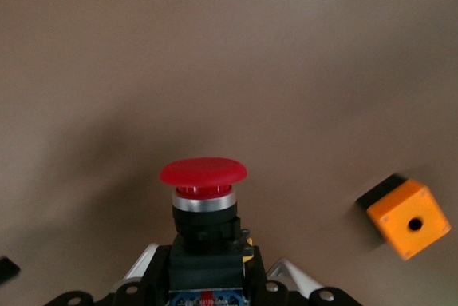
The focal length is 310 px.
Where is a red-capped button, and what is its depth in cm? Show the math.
Position in the image: (204, 177)
Edges: (159, 178), (243, 178)
Apparent span = 243 - 159 = 84 px
Actual span ≈ 3.5 cm
Depth = focal length · actual span / apparent span = 310 · 3.5 / 84 = 12.9 cm
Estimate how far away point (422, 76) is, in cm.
41.8
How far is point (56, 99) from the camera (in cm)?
38.4
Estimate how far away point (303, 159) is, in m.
0.431
